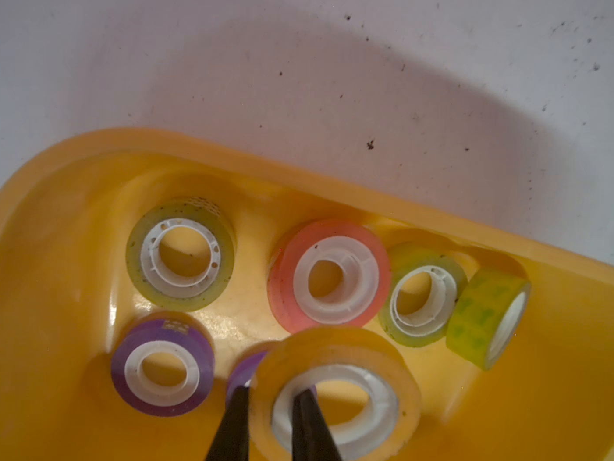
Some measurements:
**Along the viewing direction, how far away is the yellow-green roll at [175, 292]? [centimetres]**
14.0

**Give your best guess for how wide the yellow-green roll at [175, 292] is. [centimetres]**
4.8

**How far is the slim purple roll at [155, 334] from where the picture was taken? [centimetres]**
15.3

